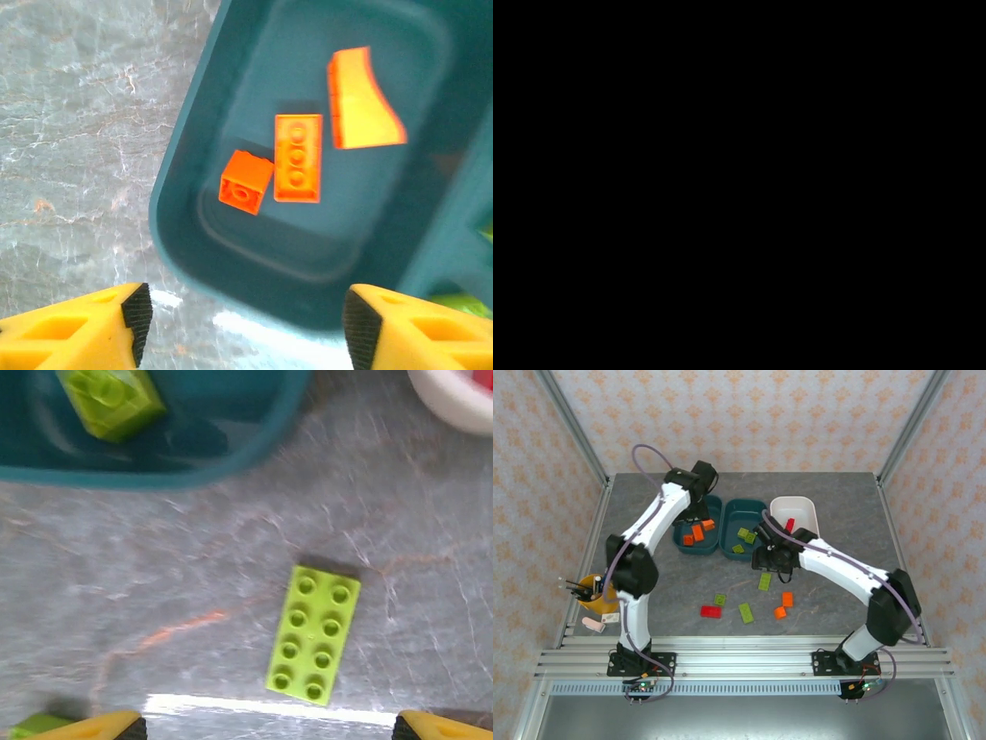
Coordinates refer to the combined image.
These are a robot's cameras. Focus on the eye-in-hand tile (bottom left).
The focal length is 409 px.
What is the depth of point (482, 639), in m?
0.187
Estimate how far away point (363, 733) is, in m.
0.204
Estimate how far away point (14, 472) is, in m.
0.150
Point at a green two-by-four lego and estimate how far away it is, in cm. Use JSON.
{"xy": [311, 632], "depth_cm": 19.2}
